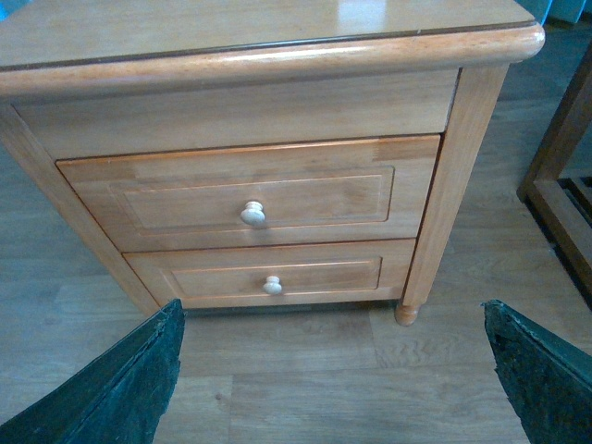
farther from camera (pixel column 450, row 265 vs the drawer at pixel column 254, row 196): pixel column 450, row 265
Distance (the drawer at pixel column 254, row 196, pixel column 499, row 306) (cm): 32.0
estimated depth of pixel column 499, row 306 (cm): 9.3
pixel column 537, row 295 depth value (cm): 65.3
